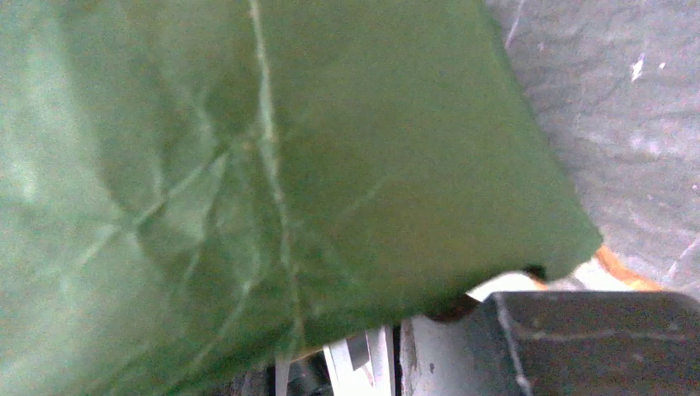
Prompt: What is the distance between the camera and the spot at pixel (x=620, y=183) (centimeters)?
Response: 10.2 centimeters from the camera.

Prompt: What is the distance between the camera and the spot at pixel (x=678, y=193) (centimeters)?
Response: 9.0 centimeters from the camera.

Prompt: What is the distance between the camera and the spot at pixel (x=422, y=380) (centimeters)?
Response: 6.3 centimeters from the camera.

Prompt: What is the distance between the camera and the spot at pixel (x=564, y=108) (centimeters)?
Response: 10.6 centimeters from the camera.

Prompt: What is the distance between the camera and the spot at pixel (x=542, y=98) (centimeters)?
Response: 11.1 centimeters from the camera.

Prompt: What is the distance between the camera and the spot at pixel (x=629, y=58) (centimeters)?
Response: 8.6 centimeters from the camera.

